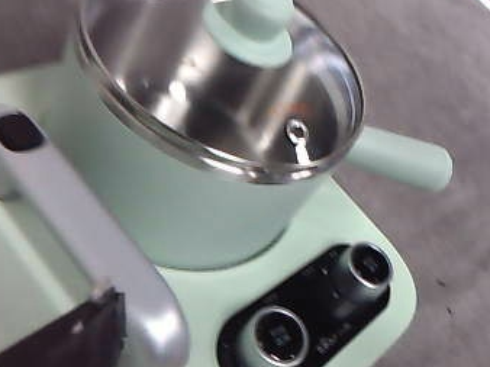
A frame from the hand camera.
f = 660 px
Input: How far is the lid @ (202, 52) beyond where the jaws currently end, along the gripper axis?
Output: The lid @ (202, 52) is 222 millimeters ahead.
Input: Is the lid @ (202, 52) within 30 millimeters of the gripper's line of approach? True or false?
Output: False
